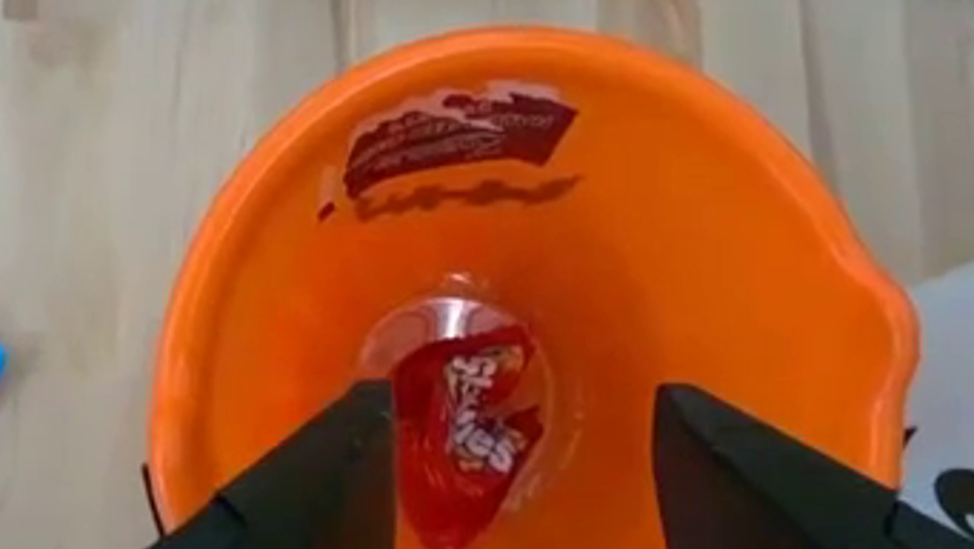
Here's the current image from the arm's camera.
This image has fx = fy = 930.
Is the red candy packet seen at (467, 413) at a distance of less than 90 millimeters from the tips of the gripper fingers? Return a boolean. false
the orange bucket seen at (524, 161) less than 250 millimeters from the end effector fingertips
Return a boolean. true
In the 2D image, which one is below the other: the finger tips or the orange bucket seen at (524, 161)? the finger tips
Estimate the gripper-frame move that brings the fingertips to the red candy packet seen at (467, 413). left 4 millimeters, down 98 millimeters, forward 178 millimeters
